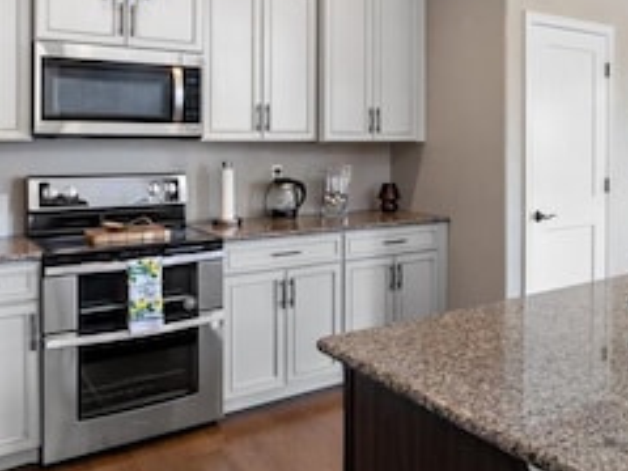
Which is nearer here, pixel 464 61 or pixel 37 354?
pixel 37 354

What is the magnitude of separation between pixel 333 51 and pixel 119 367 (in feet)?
6.24

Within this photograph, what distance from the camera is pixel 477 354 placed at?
1329mm

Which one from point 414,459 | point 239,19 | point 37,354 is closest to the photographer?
point 414,459

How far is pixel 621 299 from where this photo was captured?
66.5 inches

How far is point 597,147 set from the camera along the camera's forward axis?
3932 mm

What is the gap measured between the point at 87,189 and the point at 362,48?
5.29 ft

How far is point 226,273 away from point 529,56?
1.95 m

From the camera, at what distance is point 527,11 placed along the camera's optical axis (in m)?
3.46

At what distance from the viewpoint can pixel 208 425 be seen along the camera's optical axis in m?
3.37

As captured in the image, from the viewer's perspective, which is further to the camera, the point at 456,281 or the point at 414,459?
the point at 456,281

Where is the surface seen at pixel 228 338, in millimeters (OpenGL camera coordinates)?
(-366, -462, -3368)

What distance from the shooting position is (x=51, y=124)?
307 centimetres

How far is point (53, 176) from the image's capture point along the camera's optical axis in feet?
11.2

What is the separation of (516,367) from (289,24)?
2.79 m

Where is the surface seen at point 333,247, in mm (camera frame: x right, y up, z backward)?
(128, -44, -3560)

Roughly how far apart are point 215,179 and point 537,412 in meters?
3.00

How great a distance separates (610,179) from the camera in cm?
402

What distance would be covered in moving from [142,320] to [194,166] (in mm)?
1041

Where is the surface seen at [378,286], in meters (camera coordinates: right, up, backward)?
(0.37, -0.26, -3.71)

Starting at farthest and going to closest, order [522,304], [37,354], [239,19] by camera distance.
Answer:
[239,19], [37,354], [522,304]

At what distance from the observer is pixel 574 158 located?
151 inches

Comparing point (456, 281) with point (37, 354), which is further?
point (456, 281)
